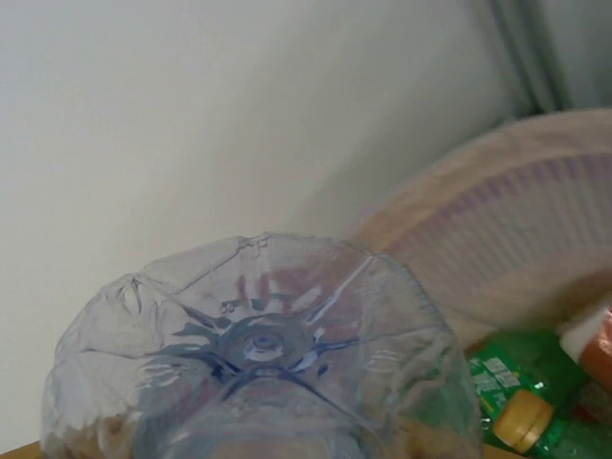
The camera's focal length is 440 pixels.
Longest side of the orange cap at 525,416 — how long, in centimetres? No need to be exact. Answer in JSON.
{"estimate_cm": 3}
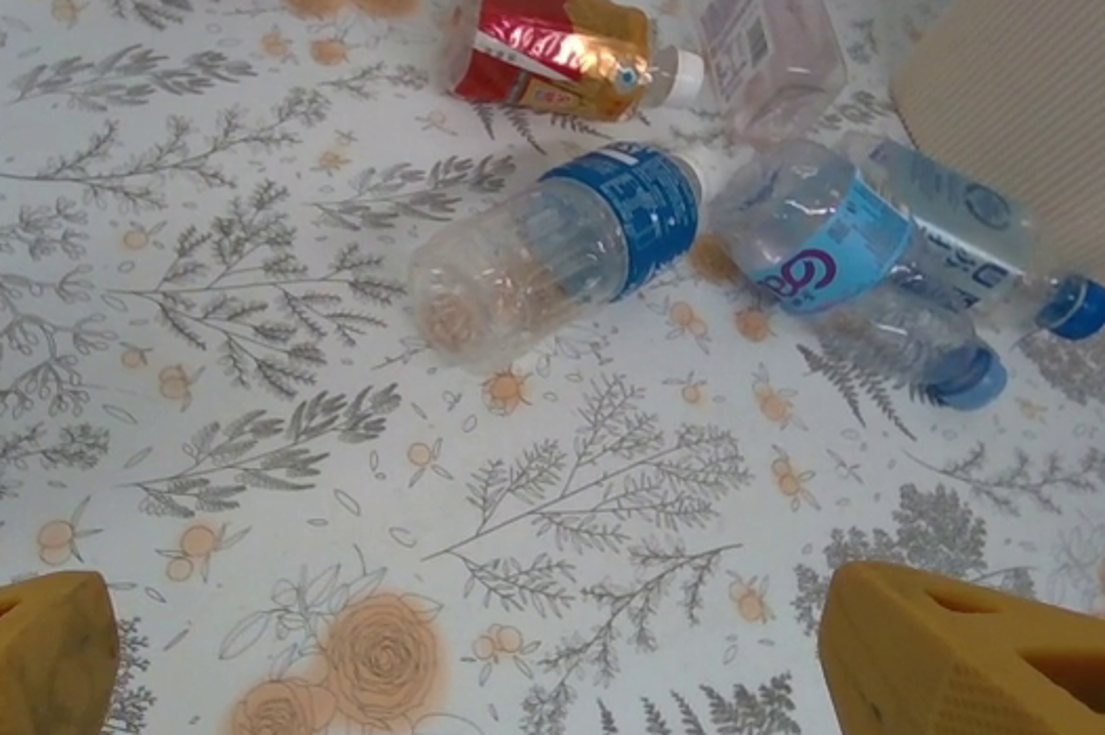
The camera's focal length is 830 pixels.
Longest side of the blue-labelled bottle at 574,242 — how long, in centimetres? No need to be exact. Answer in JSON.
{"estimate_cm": 14}
